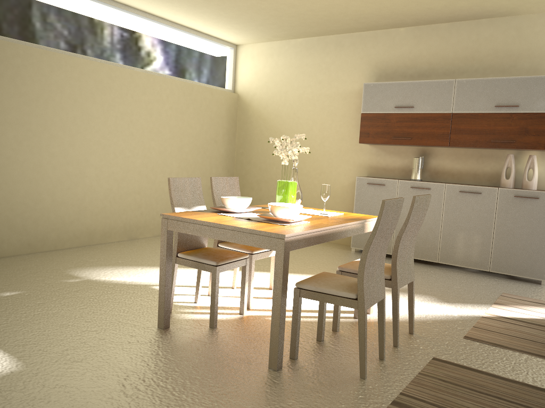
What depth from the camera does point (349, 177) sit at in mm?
6709

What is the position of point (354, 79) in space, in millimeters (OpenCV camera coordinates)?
(1142, -1737, 6598)

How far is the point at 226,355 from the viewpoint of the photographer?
2855 millimetres

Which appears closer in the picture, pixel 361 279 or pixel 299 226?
pixel 361 279

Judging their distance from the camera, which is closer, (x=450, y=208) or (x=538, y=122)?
(x=538, y=122)

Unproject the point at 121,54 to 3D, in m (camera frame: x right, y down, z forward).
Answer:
(-1.91, -1.89, 5.96)

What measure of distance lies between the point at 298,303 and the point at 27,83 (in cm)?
390

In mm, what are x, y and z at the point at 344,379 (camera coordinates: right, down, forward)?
(403, 982, 2634)

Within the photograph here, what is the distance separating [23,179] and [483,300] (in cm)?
478

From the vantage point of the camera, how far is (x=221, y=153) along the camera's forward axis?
298 inches

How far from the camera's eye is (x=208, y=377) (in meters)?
2.56

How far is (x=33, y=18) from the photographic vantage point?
5.02 m

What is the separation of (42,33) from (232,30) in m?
2.63

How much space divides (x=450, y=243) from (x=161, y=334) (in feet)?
12.6

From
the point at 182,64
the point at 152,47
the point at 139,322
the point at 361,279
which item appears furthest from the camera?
the point at 182,64

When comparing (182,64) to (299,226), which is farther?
(182,64)

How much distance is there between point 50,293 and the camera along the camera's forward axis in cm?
384

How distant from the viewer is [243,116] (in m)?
7.73

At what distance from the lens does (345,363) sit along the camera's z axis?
2849 millimetres

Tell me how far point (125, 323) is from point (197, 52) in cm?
487

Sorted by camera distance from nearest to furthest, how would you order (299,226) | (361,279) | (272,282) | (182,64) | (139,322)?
(361,279) → (299,226) → (139,322) → (272,282) → (182,64)

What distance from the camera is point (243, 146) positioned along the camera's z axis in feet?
25.5

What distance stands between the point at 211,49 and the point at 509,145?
14.7 feet
